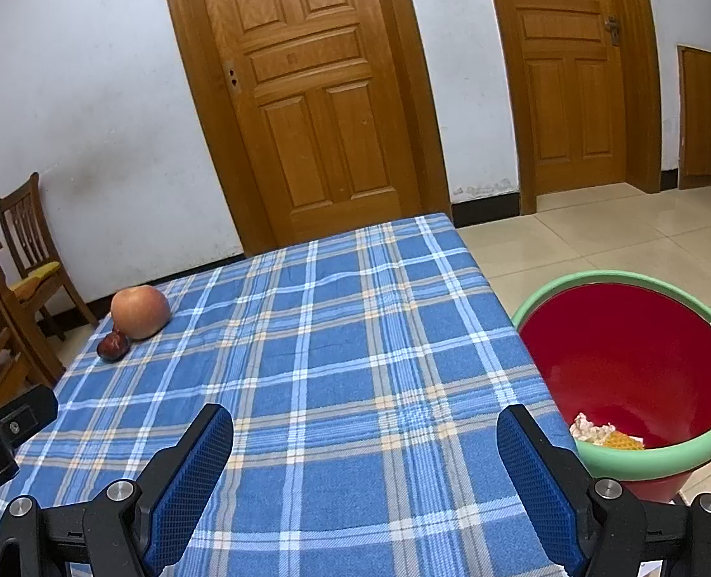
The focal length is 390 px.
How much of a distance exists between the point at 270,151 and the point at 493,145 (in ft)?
3.433

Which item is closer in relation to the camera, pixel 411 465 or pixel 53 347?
pixel 411 465

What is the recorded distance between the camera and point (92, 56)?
4.055ft

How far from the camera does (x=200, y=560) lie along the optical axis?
0.618ft

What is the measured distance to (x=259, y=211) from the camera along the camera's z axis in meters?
1.837

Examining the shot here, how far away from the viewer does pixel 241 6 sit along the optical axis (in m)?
1.420

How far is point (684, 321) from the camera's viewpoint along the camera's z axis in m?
0.301

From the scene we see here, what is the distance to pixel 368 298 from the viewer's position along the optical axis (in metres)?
0.401

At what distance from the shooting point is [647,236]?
1.379 m

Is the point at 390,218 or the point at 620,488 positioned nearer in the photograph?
the point at 620,488

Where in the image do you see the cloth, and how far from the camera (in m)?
[345, 353], 0.336 m

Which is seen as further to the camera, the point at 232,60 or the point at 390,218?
the point at 390,218

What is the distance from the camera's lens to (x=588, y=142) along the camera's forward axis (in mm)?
1801

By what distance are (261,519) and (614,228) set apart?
1.832 metres

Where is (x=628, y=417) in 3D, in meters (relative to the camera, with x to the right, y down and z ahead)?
(0.355, 0.165, 0.400)

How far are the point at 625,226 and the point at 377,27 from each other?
4.805 ft

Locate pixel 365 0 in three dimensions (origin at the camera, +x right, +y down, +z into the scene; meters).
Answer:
(0.034, -1.316, 1.431)

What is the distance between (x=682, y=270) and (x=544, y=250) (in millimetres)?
601
